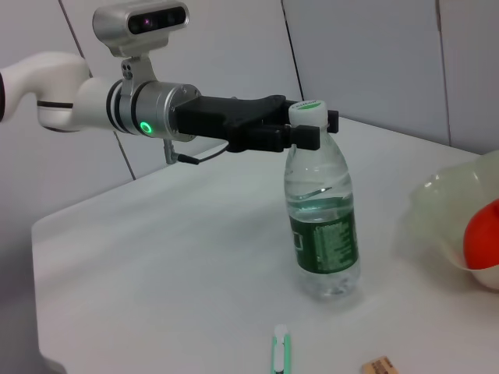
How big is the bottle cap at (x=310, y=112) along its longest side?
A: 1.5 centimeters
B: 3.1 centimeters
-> B
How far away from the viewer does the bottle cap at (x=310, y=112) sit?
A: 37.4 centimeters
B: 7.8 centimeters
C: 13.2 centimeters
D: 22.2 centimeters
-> A
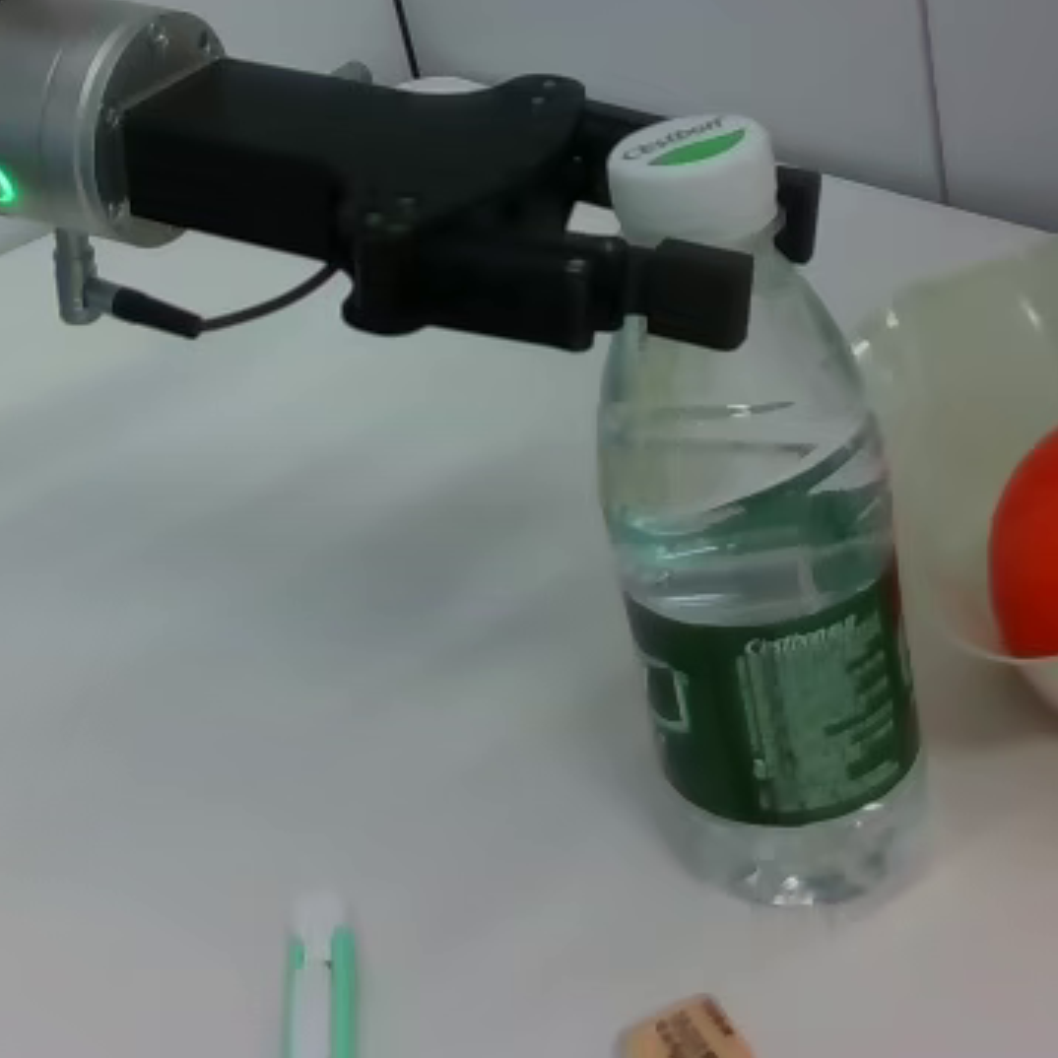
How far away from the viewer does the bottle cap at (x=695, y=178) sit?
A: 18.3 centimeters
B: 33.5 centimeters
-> B
